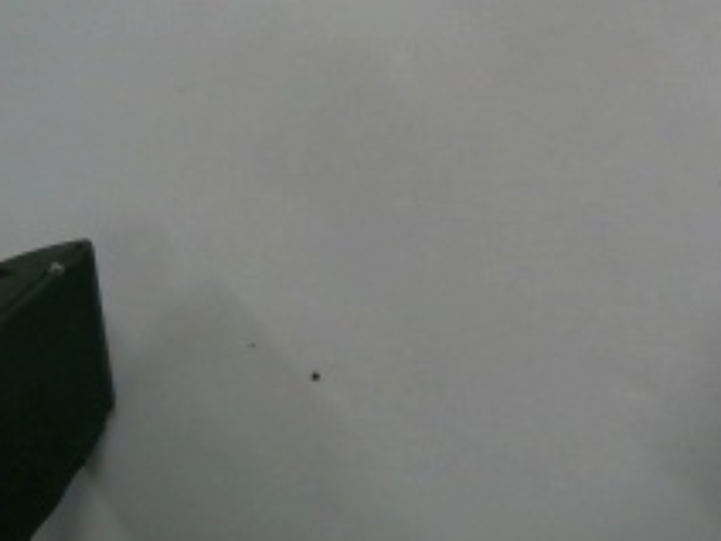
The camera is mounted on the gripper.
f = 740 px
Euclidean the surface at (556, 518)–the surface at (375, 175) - 0.053m
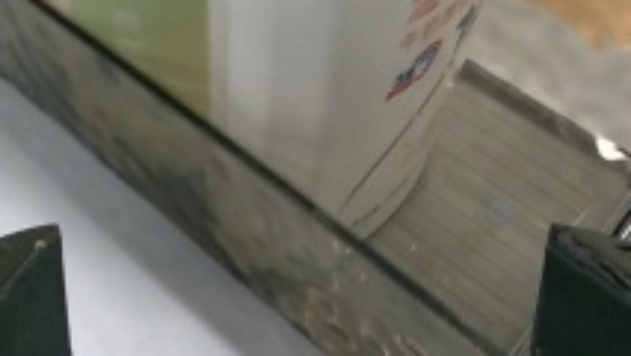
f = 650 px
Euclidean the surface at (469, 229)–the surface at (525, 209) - 0.025m
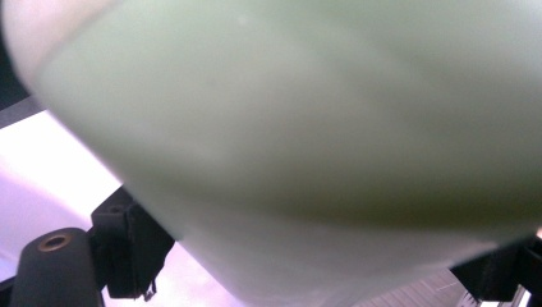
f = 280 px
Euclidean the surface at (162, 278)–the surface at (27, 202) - 0.186m
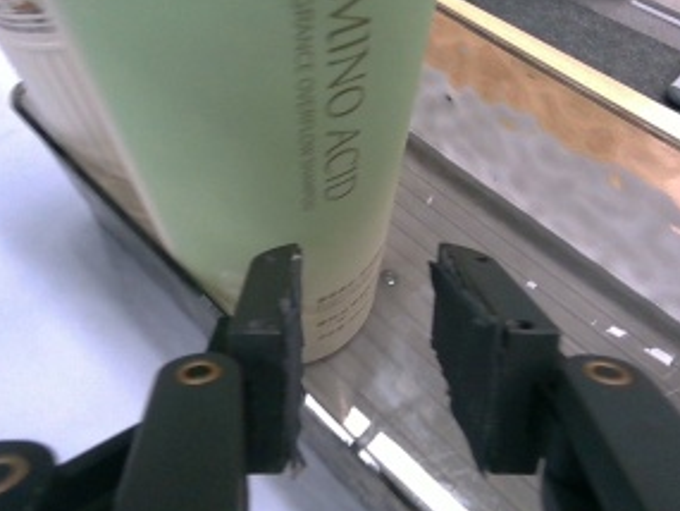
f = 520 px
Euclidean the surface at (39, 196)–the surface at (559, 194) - 0.248m
